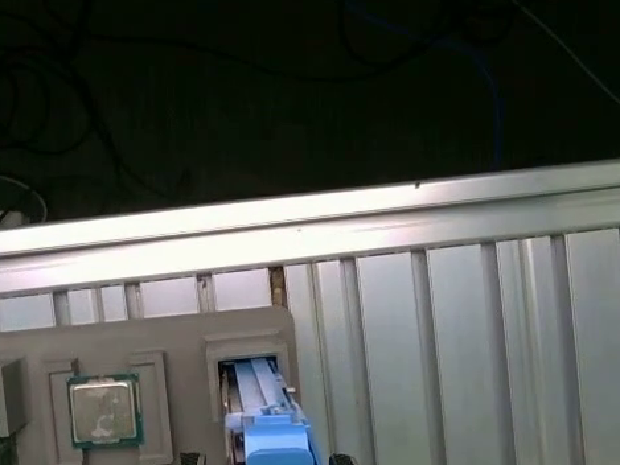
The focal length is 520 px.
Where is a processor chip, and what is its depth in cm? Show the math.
Location: (102, 402)
Edges: (102, 377), (107, 446)
Apparent span = sqrt((107 - 102)^2 + (446 - 377)^2) = 69 px
Physical span: about 3.6 cm
Depth = focal length * physical span / apparent span = 520 * 3.6 / 69 = 27.1 cm
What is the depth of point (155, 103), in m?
1.103
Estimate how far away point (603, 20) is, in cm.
112.8
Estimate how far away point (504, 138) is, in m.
1.129
